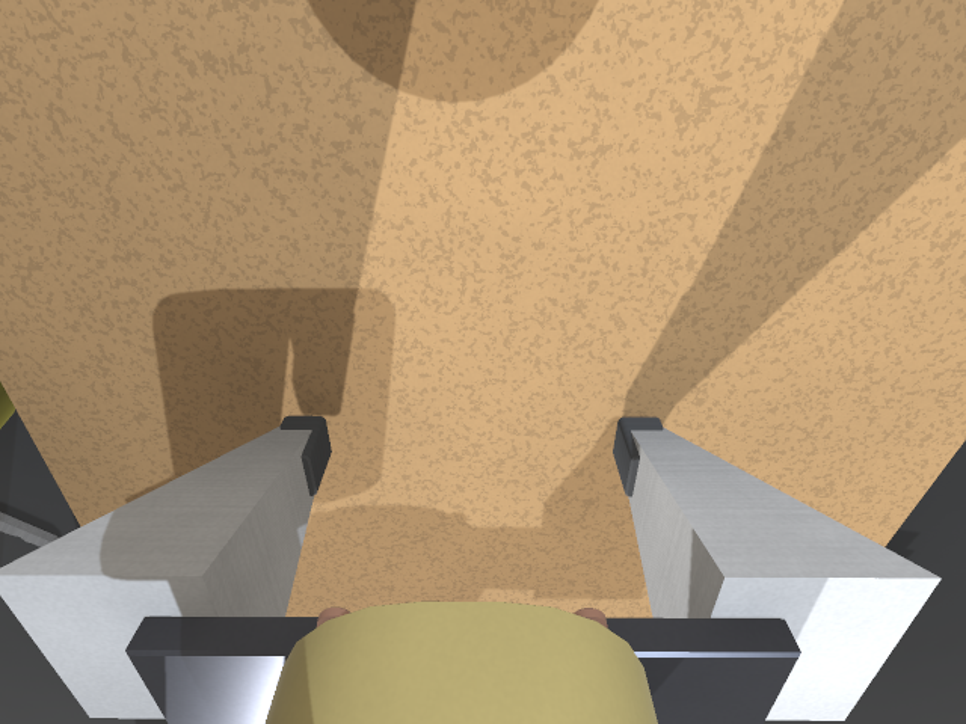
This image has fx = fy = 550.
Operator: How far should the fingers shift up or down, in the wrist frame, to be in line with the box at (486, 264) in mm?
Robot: 44 millimeters up.
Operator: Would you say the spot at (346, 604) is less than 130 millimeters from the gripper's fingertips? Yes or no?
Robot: Yes.
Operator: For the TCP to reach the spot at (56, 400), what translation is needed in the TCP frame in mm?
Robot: 103 millimeters to the left / 7 millimeters up / 5 millimeters forward.
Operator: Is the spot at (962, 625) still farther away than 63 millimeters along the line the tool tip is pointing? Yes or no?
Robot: No.
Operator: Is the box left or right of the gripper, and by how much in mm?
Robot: 3 millimeters to the right.
